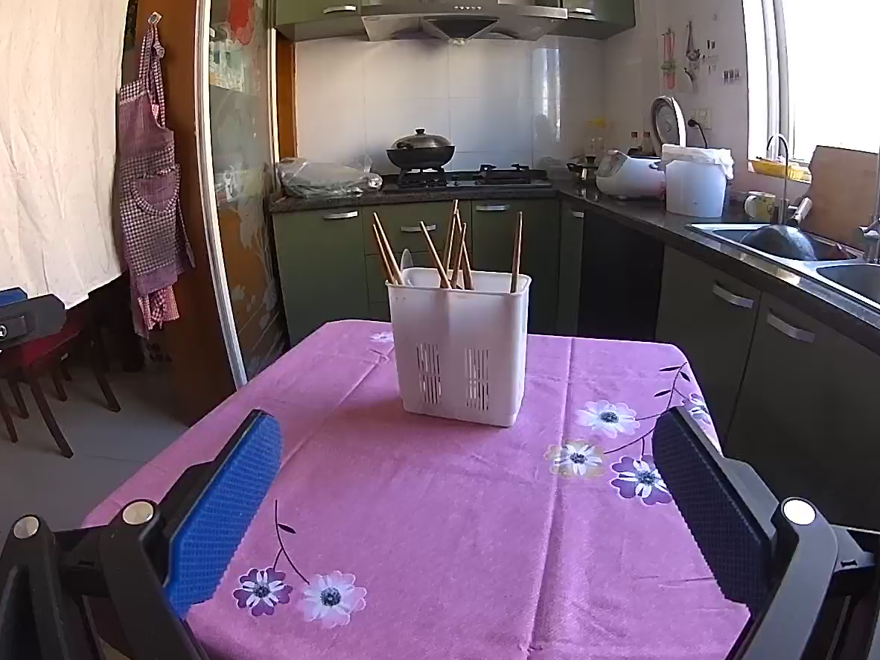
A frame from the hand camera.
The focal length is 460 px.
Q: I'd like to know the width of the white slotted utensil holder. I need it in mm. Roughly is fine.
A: 138 mm wide.
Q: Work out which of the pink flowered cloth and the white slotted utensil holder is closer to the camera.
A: It's the pink flowered cloth.
